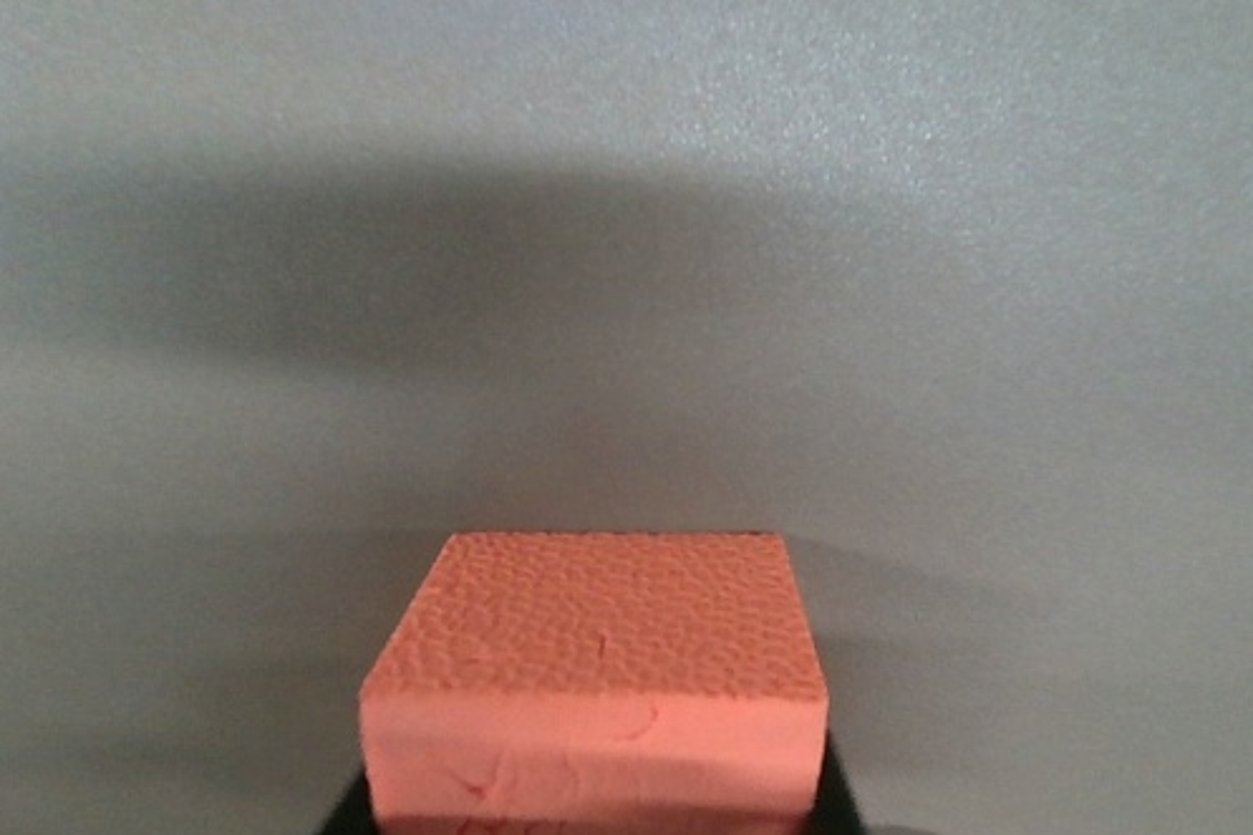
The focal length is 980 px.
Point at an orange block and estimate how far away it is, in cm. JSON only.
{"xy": [593, 710], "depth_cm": 12.4}
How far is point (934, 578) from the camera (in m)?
0.166
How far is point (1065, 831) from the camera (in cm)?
18.0
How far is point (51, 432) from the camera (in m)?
0.158
